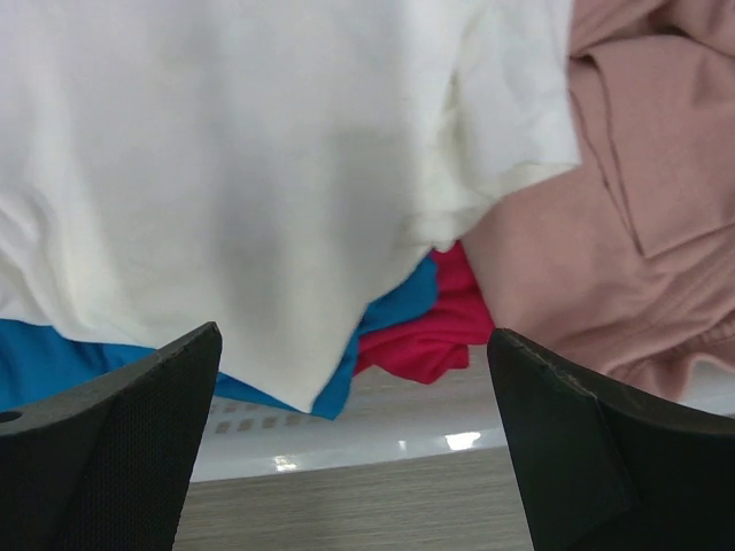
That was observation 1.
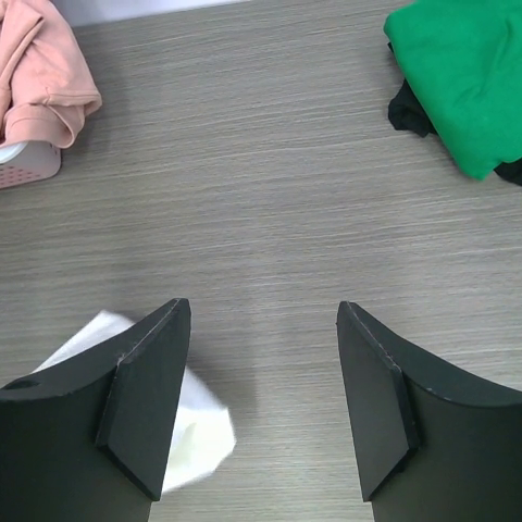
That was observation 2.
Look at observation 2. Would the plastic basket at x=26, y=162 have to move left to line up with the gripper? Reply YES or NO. NO.
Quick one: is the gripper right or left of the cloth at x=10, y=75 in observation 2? Right.
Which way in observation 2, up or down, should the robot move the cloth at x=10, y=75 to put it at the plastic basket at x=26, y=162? Down.
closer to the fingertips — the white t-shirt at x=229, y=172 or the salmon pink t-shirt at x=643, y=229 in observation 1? The white t-shirt.
